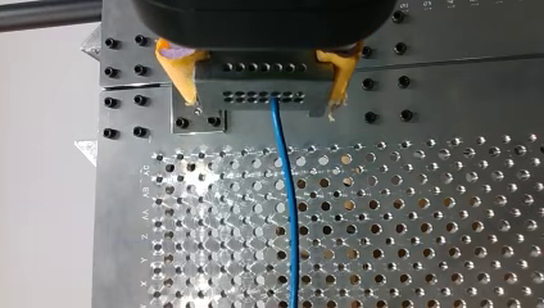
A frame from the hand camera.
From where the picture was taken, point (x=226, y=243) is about thirty-four centimetres away.
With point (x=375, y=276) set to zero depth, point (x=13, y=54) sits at fourteen centimetres.
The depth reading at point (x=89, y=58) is forty-four centimetres.
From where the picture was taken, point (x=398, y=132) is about thirty-three centimetres away.
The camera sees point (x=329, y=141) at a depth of thirty-four centimetres.
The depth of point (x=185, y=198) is thirty-five centimetres.
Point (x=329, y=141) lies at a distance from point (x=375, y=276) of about twelve centimetres.
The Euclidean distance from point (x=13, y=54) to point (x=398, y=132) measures forty-four centimetres.
